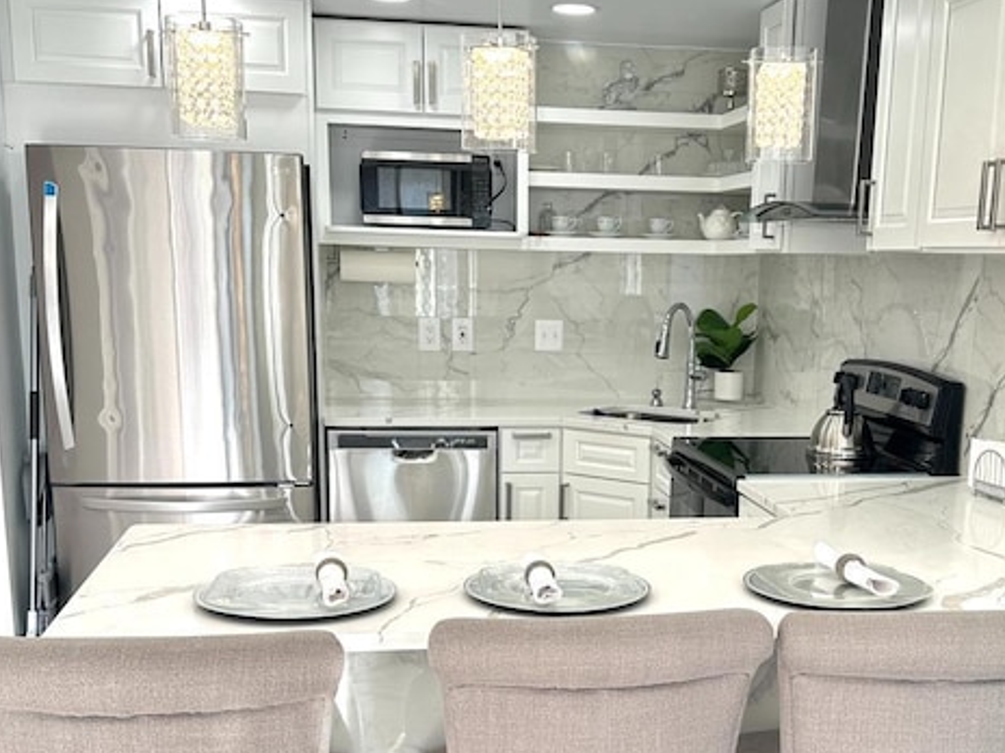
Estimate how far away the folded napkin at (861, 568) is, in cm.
221.1
